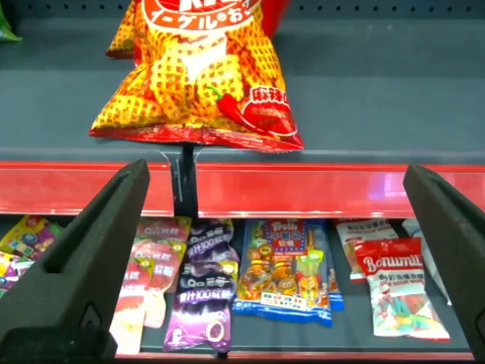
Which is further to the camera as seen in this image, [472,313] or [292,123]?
[292,123]

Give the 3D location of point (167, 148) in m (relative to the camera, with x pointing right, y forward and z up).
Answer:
(-0.052, 0.232, 0.023)

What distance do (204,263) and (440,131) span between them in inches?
18.40

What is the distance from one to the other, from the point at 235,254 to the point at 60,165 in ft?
1.437

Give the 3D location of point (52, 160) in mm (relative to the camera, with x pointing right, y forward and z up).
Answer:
(-132, 235, 15)

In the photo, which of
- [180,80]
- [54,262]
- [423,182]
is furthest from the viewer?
[180,80]

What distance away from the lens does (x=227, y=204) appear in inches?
9.16

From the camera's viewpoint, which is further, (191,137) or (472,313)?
(191,137)

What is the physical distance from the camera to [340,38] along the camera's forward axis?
1.302 feet

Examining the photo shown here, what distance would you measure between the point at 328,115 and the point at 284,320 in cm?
41.6

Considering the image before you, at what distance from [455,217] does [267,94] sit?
14.4 centimetres

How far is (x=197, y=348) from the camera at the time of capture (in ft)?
1.714

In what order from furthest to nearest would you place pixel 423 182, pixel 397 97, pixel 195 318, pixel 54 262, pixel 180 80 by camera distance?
pixel 195 318 → pixel 397 97 → pixel 180 80 → pixel 423 182 → pixel 54 262

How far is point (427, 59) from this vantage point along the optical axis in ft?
1.171

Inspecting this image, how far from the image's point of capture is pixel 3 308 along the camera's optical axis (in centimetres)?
6.8

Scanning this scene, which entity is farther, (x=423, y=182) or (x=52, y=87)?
(x=52, y=87)

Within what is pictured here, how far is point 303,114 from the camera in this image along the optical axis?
0.272 meters

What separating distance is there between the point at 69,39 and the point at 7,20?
109 mm

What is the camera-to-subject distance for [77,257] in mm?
81

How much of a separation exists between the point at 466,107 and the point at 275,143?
0.188 meters

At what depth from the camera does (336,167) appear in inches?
8.78

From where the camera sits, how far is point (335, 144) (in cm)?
23.8

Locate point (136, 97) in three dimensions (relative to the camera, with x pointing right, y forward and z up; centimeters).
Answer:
(-6.6, 21.2, 5.3)
